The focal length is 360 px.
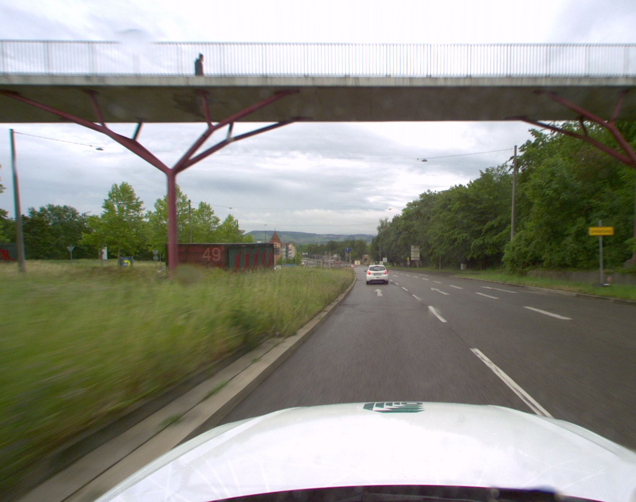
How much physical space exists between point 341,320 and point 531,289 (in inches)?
512

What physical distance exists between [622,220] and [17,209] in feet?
137

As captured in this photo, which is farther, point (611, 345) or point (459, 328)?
point (459, 328)

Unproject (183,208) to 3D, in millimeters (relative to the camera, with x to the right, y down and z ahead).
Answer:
(-21442, -6938, 66773)

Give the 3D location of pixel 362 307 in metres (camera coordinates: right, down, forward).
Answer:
(1.71, 2.01, 13.07)

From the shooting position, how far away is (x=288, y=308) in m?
9.24

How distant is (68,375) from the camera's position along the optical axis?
3.28 m

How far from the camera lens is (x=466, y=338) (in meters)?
6.91

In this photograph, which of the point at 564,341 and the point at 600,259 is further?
the point at 600,259

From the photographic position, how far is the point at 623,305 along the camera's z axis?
34.2 feet

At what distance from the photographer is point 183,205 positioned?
6487cm

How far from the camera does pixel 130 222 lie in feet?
171

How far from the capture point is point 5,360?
3.65 metres

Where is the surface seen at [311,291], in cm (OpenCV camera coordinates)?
(-10, 144, 1326)

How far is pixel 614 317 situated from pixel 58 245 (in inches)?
3561

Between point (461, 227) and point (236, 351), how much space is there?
3907 centimetres

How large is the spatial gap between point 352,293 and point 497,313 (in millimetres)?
9718

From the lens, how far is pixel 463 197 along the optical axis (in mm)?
40071

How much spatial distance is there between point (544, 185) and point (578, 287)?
6470mm

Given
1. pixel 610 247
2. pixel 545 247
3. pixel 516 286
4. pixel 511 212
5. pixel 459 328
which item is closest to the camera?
pixel 459 328

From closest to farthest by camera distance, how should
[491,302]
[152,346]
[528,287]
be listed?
[152,346] < [491,302] < [528,287]

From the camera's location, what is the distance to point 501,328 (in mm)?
7751
